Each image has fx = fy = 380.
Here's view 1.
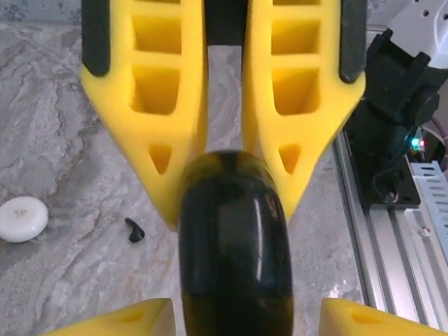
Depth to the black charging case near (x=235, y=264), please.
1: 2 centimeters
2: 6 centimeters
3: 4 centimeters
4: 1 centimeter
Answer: 2
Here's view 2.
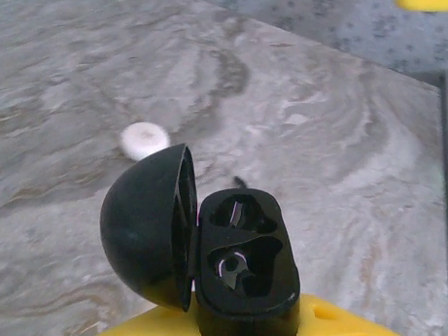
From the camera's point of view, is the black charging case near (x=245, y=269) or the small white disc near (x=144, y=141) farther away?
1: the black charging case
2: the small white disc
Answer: 2
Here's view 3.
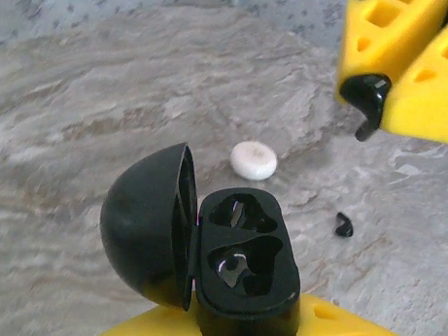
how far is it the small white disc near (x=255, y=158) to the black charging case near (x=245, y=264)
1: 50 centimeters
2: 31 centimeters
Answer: 2
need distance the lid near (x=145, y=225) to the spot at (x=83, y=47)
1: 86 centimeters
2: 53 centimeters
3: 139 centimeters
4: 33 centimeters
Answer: 2
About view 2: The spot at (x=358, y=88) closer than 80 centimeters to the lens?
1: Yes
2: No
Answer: 1
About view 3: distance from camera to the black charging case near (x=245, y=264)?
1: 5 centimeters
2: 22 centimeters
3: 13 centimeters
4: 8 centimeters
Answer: 4
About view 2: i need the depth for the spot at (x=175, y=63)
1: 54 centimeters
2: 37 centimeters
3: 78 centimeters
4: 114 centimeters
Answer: 1
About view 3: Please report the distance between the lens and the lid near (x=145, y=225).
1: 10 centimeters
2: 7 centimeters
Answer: 2
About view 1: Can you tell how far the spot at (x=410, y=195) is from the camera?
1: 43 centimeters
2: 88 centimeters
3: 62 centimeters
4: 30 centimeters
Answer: 1
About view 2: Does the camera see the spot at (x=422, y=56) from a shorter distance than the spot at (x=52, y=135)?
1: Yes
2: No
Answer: 2
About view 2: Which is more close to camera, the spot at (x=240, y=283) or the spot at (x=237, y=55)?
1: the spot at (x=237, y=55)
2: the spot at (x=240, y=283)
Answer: 2
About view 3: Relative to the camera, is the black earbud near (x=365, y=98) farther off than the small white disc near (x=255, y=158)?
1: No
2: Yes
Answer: 1
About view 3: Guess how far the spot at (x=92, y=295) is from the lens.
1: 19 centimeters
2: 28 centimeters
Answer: 2
